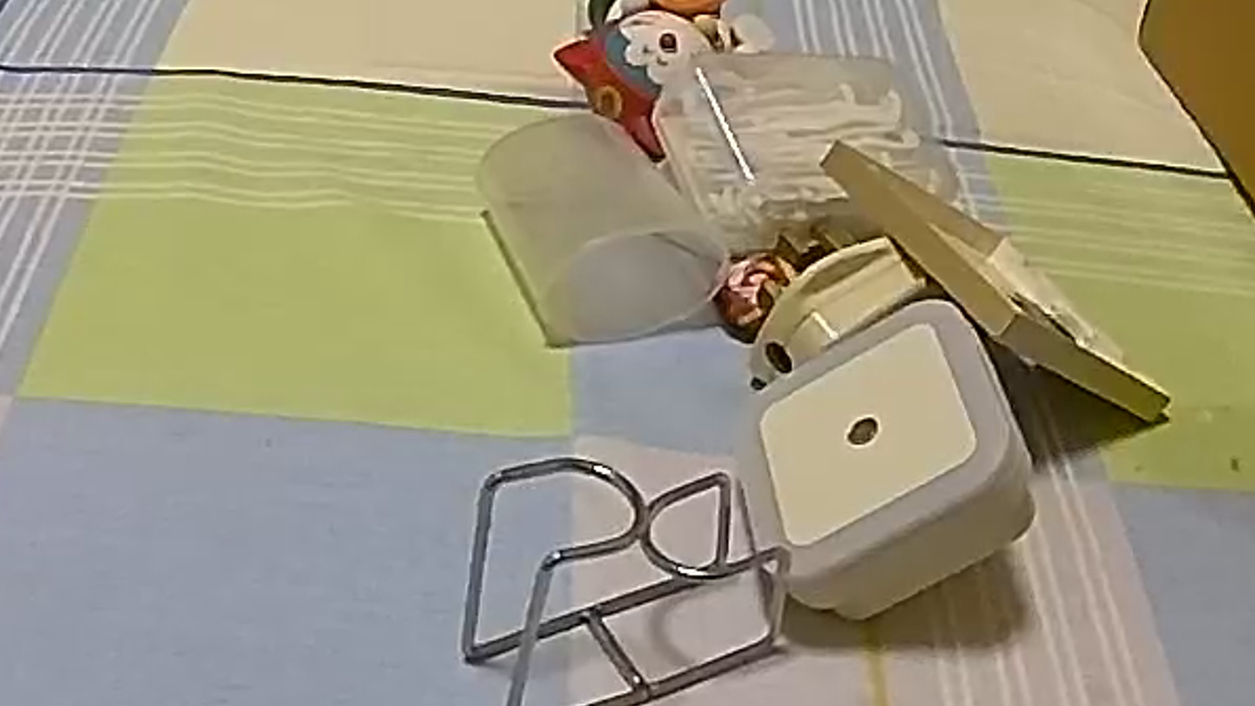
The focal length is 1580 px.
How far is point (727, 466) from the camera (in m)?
0.391
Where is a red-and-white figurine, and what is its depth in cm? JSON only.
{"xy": [647, 30], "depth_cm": 47.6}
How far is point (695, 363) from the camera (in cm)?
42.0
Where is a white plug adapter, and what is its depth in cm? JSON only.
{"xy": [889, 477], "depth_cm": 33.5}
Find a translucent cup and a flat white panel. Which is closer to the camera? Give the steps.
Translucent cup: pixel (594, 251), depth ≈ 42.7 cm
Flat white panel: pixel (994, 283), depth ≈ 37.8 cm
Depths: 37.8 < 42.7
Closer to the camera: flat white panel
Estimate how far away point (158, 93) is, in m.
0.497
